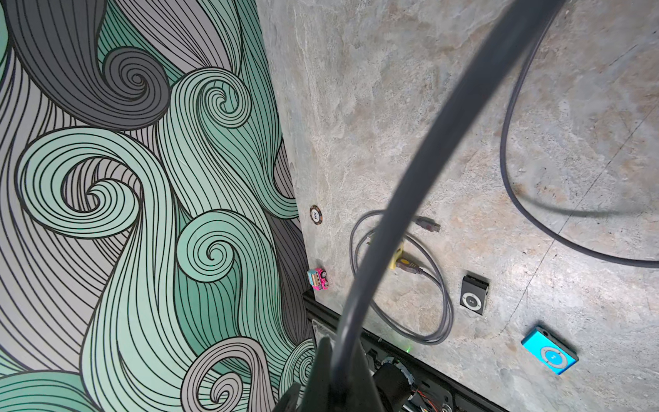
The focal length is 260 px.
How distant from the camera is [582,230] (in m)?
0.23

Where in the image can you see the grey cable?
[421, 167]

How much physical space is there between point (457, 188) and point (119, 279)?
1.774 feet

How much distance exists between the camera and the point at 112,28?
0.42 meters

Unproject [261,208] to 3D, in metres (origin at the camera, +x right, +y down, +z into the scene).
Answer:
(-0.153, 0.005, 0.601)

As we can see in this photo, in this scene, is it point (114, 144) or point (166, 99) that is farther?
point (166, 99)

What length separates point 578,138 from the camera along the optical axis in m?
0.22

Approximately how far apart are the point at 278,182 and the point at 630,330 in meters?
0.58

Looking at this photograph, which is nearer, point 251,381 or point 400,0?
point 400,0

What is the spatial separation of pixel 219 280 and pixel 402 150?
44.1cm

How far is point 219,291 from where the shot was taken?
0.55m

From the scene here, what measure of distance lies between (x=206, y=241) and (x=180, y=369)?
0.759 ft

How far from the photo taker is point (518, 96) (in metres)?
0.24

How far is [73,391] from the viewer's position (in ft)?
1.37

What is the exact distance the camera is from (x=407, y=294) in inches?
15.99

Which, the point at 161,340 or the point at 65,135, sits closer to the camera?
the point at 65,135

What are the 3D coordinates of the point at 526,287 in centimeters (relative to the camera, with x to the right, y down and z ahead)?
(21.5, 8.3, 27.8)

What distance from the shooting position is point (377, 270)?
6.4 cm
